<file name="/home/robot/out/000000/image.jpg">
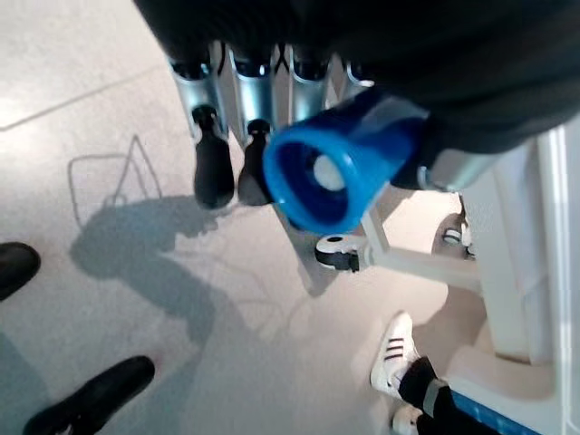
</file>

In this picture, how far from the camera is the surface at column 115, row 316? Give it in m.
0.516 meters.
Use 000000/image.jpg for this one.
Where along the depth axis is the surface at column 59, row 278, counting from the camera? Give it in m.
0.467 meters.
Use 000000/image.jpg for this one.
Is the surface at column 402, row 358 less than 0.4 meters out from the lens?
No.
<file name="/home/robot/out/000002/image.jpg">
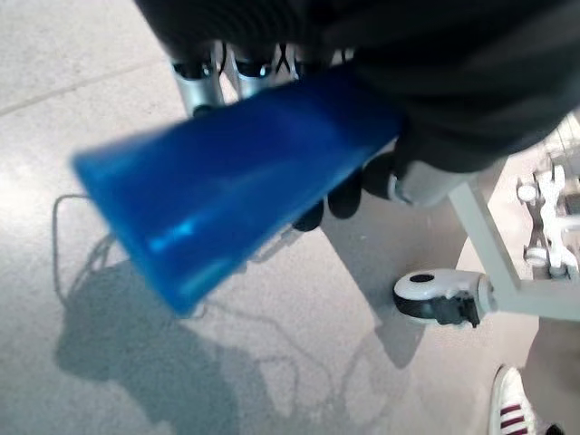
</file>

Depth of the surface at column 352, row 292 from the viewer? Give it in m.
0.513 meters.
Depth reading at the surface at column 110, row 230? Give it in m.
0.325 meters.
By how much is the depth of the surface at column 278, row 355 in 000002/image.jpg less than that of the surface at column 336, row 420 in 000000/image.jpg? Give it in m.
0.445 meters.
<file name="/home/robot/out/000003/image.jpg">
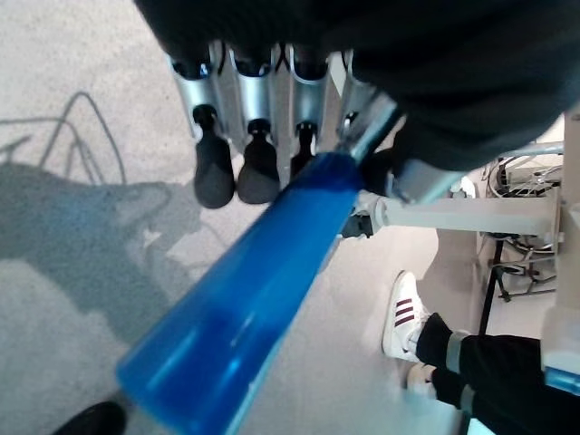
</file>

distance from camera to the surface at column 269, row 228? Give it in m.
0.099 meters.
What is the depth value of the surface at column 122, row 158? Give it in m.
0.390 meters.
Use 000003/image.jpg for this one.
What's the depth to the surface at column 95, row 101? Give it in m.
0.369 meters.
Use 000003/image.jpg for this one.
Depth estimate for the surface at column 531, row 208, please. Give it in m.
0.416 meters.
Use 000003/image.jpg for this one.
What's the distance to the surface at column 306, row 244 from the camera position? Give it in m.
0.102 meters.
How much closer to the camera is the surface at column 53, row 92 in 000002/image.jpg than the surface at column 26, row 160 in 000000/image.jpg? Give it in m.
0.122 meters.
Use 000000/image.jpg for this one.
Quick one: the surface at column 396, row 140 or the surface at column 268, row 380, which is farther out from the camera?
The surface at column 268, row 380.
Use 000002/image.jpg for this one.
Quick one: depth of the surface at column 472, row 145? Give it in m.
0.072 meters.
